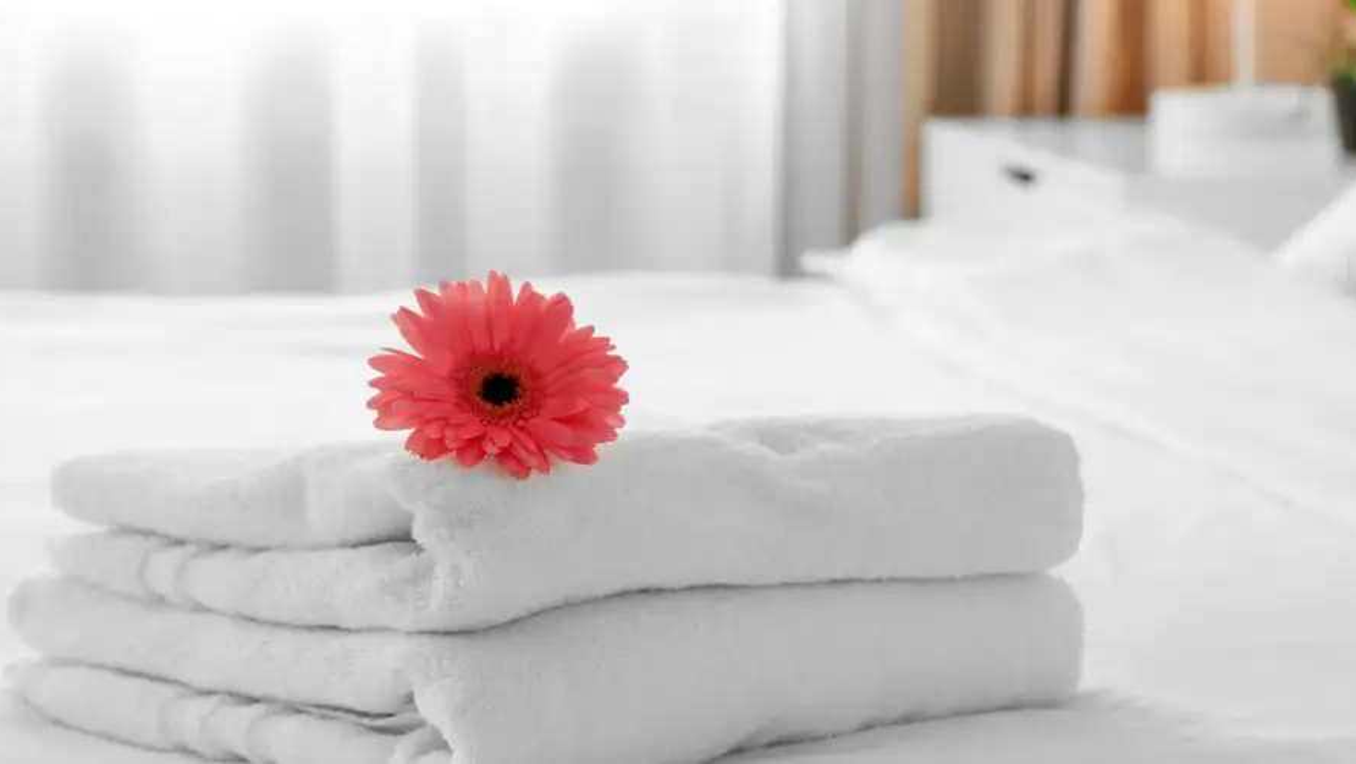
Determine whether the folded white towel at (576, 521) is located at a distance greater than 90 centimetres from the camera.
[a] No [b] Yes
[b]
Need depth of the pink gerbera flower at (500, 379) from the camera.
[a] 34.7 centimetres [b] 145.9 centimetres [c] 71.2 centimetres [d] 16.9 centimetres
[b]
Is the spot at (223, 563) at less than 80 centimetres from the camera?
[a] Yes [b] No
[b]
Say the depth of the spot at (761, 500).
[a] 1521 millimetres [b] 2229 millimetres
[a]
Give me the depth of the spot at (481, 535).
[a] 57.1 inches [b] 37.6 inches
[a]
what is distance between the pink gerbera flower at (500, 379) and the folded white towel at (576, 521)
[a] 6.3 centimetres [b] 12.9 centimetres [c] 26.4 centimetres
[a]
